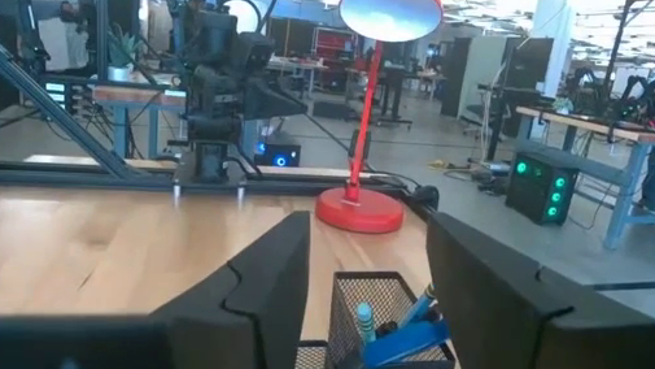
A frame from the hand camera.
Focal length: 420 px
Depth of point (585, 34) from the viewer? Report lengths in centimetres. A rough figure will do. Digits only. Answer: 393
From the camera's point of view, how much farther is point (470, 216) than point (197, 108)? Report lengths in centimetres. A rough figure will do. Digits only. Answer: 270
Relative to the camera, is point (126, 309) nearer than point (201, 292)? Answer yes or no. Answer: no
